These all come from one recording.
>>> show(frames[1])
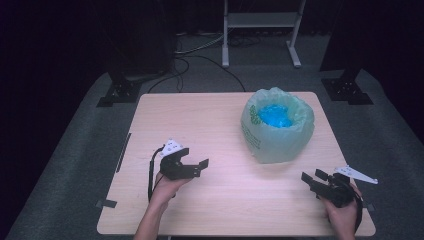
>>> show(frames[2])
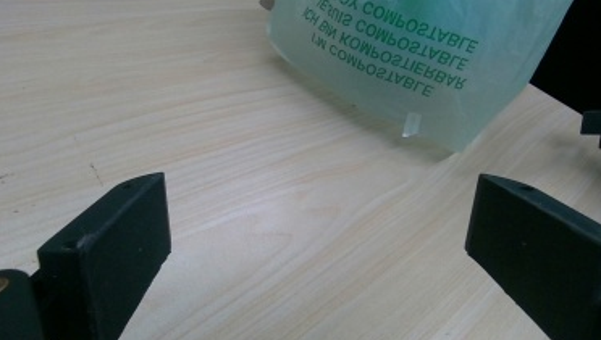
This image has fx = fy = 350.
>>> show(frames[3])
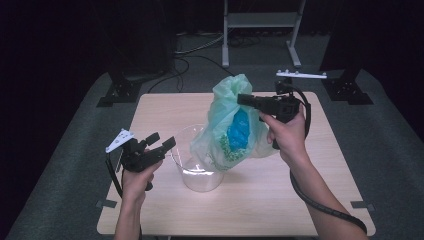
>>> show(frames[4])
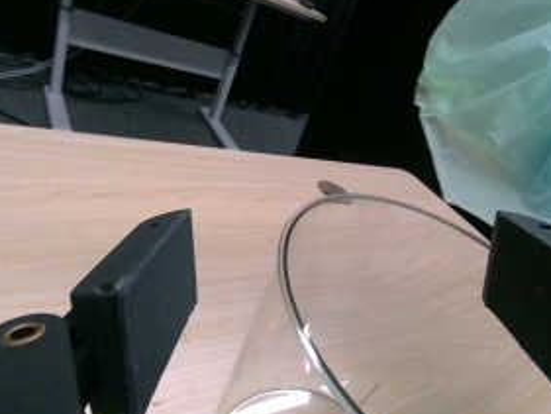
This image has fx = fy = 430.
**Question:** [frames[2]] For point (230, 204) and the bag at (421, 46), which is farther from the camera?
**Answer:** the bag at (421, 46)

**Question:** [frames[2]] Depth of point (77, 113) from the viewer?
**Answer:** 22.9 cm

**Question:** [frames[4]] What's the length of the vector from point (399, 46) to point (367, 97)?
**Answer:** 21.8 cm

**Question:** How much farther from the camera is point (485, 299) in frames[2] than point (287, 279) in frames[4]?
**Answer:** 7.3 cm

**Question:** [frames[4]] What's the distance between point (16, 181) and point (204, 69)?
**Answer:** 182.2 cm

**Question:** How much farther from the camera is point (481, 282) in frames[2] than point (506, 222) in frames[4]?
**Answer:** 12.6 cm

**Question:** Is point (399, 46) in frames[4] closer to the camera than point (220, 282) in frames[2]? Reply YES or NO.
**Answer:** NO

